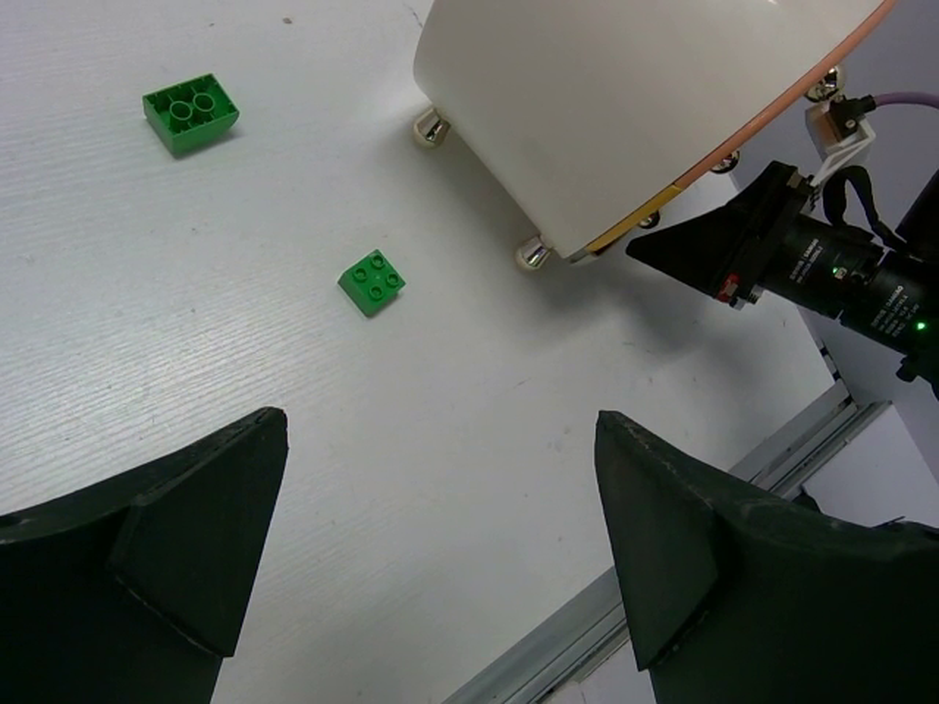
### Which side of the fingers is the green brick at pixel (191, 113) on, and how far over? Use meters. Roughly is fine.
Something like 0.17 meters to the left.

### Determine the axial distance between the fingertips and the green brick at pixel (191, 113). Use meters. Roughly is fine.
Close to 0.27 meters.

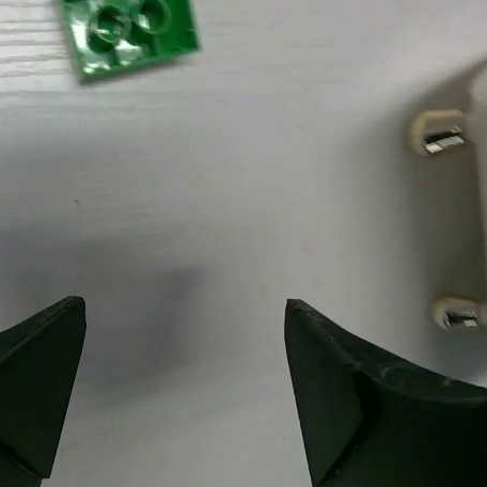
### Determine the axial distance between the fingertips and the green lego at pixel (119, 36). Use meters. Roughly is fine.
Close to 0.08 meters.

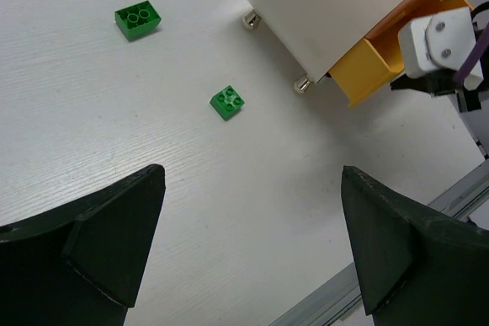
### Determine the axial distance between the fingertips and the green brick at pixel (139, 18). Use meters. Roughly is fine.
Close to 0.31 meters.

